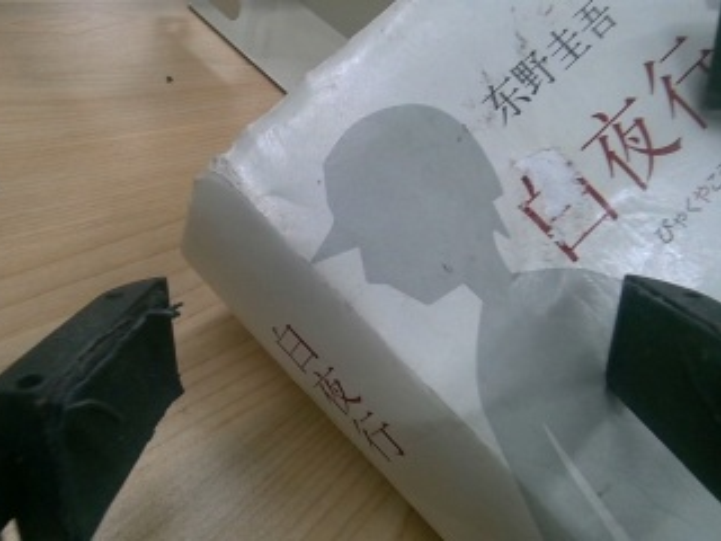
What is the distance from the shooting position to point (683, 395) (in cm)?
7.6

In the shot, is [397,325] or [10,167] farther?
[10,167]

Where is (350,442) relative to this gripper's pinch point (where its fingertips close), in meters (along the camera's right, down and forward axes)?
(-0.008, 0.045, 0.036)

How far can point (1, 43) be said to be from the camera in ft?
0.700

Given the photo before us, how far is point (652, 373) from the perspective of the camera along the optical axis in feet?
0.272

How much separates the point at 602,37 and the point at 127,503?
155 millimetres

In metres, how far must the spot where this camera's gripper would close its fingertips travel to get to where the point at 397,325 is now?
0.020

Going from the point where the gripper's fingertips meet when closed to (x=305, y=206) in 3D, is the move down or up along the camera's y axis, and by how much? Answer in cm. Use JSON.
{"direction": "up", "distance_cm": 2.0}

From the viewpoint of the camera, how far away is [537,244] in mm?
101

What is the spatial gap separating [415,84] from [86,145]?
0.149 meters

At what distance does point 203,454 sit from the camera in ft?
0.437

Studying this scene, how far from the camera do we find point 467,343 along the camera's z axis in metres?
0.095

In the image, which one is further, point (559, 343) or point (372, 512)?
point (372, 512)

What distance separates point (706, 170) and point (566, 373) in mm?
52

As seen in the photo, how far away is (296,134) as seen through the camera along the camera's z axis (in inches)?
3.92

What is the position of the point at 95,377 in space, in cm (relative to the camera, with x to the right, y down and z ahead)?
(-3.7, 1.5, 6.6)

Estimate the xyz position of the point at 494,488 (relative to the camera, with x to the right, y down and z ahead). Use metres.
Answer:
(0.029, 0.047, 0.107)

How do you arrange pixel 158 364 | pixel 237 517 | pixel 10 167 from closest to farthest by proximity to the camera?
pixel 158 364 → pixel 237 517 → pixel 10 167

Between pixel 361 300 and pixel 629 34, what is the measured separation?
80mm

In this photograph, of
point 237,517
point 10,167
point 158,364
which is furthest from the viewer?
point 10,167

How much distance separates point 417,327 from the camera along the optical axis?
0.095 metres

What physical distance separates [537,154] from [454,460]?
68mm

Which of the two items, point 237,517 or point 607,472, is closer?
point 607,472

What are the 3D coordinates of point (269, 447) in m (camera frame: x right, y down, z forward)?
(-0.027, 0.051, 0.140)

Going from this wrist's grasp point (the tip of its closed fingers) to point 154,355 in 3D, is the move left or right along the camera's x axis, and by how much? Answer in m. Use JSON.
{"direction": "left", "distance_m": 0.040}

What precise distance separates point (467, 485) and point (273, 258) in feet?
0.218

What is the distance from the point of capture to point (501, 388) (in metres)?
0.094
